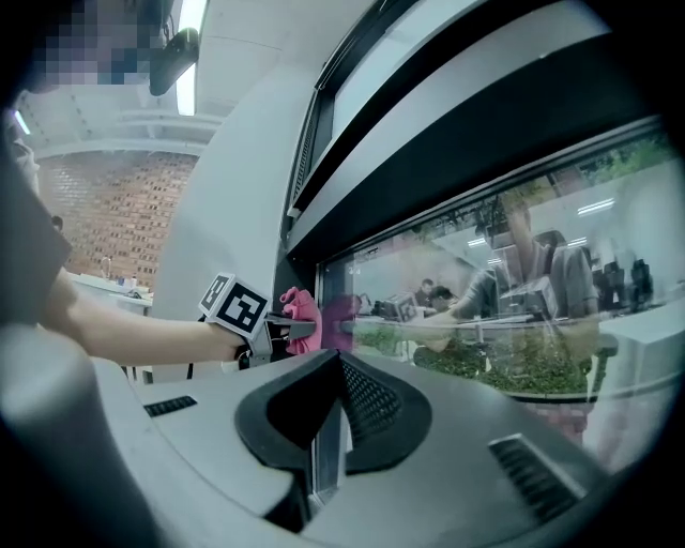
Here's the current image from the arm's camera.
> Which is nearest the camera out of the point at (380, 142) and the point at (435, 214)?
point at (380, 142)
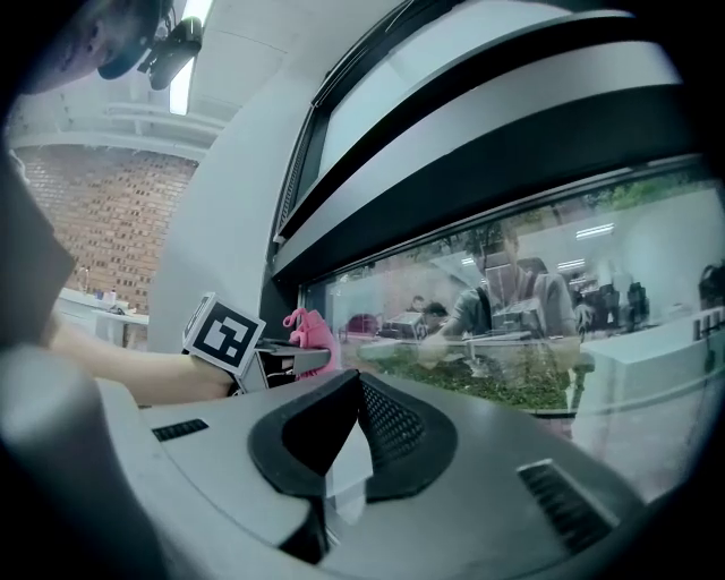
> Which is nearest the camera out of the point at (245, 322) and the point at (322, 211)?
point at (245, 322)
